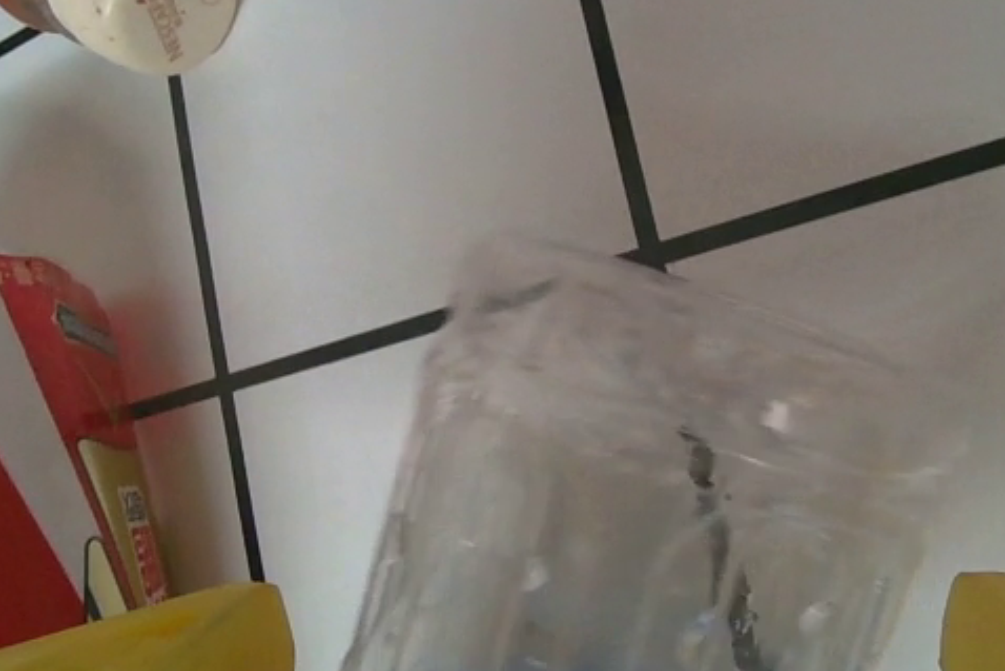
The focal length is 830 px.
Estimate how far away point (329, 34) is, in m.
0.169
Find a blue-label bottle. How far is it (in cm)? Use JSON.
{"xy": [640, 499], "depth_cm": 13.2}
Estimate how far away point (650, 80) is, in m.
0.142
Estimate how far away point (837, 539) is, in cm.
12.8
